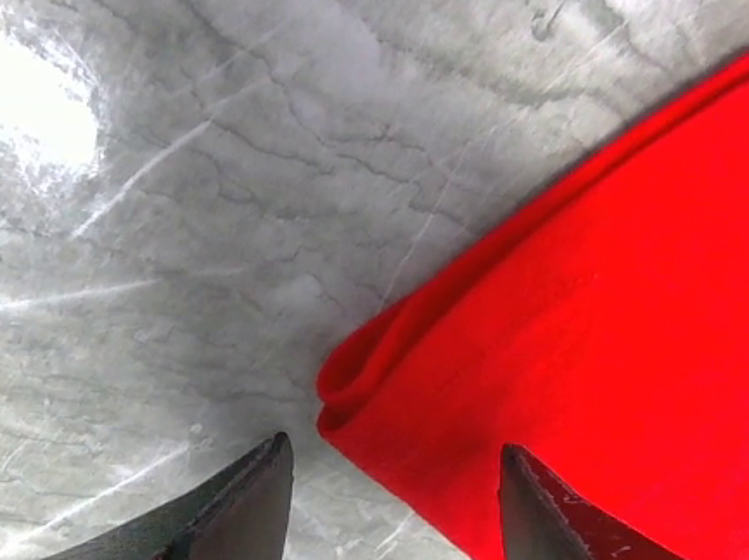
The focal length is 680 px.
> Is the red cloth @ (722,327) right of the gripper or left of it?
I'd say right.
